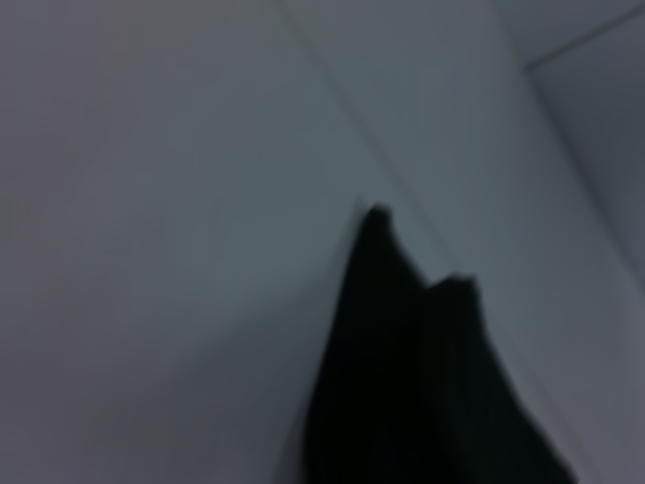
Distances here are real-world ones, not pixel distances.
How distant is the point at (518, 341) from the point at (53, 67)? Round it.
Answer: It's about 37 cm.
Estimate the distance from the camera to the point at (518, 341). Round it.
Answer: It's roughly 46 cm from the lens.
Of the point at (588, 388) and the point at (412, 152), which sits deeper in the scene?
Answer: I think the point at (588, 388).
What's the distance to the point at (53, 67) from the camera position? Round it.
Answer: I'd say 19 cm.
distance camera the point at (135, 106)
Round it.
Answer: Estimated at 22 cm.
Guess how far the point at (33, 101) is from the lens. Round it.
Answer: Maybe 18 cm.
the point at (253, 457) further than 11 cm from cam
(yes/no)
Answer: Yes.
